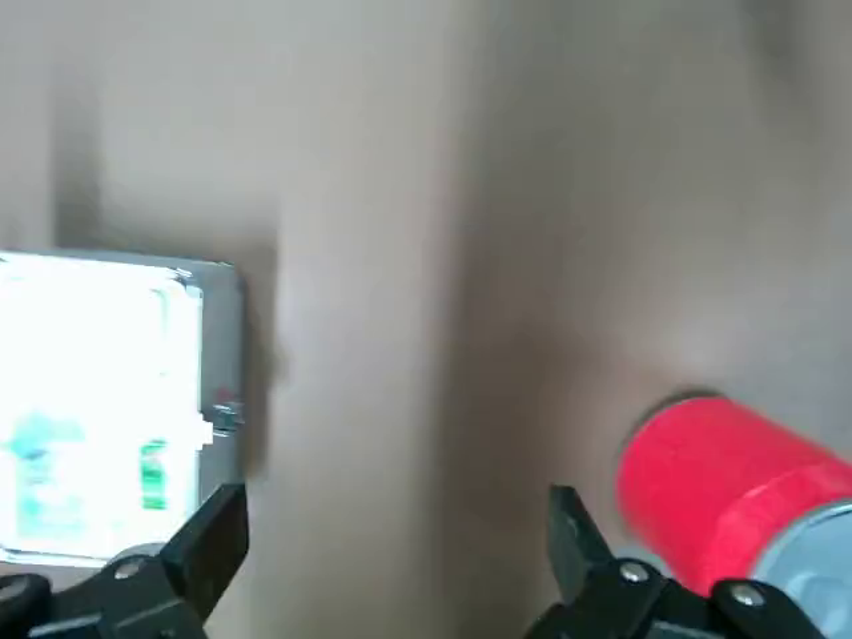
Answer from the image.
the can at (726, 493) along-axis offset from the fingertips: 24.3 centimetres.
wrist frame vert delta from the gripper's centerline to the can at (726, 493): 11.3 centimetres down.
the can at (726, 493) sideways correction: 24.1 centimetres right.
